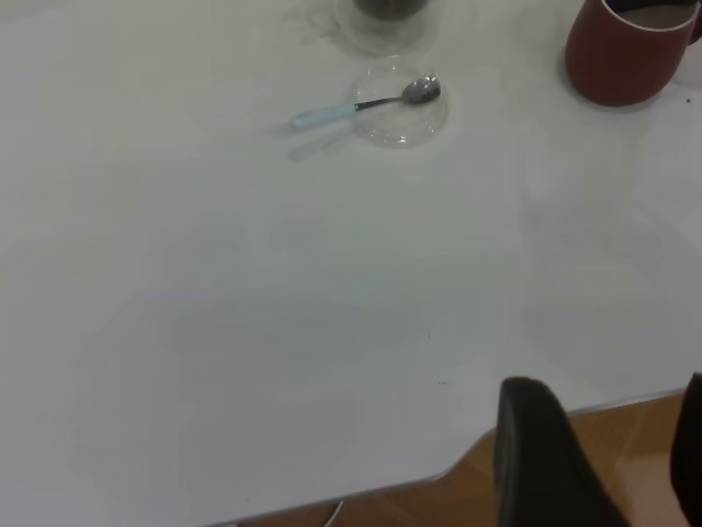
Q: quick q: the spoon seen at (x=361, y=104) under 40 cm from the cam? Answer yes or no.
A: no
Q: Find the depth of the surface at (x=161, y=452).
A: 45.1 cm
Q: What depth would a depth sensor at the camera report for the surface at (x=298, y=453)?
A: 45.0 cm
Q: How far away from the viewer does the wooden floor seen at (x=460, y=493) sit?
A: 125.8 cm
